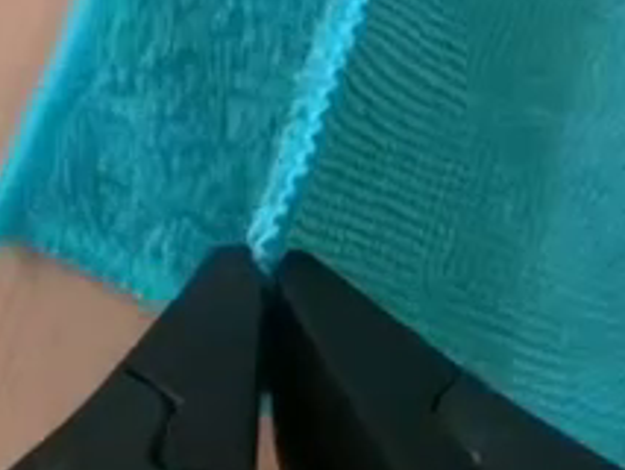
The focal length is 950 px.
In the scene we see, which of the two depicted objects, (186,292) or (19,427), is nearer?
(186,292)

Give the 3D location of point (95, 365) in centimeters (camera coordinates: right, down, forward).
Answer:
(-2.9, 1.7, 12.7)

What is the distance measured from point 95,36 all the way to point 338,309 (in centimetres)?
5.9

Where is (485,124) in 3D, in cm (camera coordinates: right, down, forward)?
(2.3, -1.5, 12.9)

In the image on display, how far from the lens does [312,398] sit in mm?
81

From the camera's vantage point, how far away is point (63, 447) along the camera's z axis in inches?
2.47

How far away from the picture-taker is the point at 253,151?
0.419 feet

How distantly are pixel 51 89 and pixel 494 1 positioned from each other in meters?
0.061

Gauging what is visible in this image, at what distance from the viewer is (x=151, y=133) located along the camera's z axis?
12.6 cm

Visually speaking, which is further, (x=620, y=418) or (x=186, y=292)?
(x=620, y=418)

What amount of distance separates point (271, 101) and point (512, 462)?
0.073 meters

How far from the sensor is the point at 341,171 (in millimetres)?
117

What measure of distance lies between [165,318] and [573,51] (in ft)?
0.252

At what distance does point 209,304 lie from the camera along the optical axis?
88 mm

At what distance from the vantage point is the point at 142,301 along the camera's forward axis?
5.03 inches

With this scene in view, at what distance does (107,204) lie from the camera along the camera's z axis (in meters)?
0.126

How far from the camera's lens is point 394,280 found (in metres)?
0.123

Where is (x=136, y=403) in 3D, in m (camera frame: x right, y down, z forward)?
(-0.013, 0.012, 0.068)

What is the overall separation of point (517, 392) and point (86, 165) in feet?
0.211

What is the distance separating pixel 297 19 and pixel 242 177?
0.075 ft
